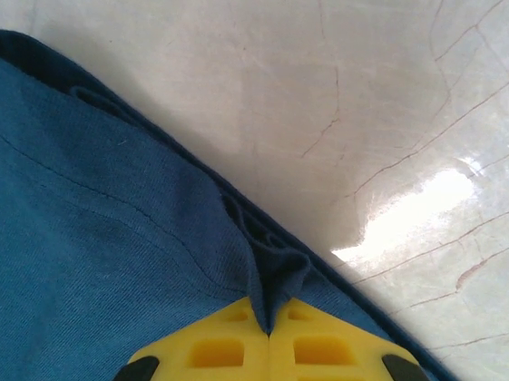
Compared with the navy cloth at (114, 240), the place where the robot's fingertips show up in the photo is lower.
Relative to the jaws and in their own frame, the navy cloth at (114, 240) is 4.0cm to the left, 1.8cm up and 0.9cm forward.
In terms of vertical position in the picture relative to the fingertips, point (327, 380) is further down.
